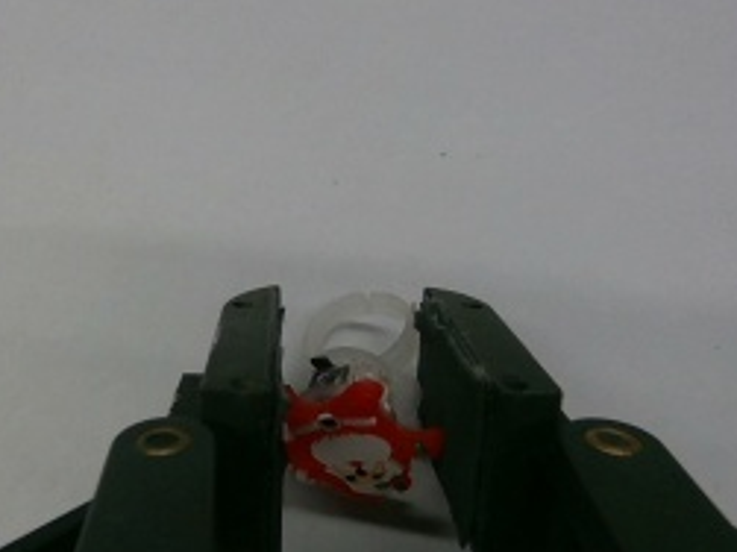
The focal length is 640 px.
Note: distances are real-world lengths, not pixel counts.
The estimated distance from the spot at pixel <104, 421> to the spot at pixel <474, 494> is 6.5 cm.
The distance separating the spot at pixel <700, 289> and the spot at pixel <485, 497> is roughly 7.6 cm.
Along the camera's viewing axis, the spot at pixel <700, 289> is 12.9 cm out.
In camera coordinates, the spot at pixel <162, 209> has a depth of 13.0 cm.
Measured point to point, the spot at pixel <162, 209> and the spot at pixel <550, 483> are 9.3 cm apart.
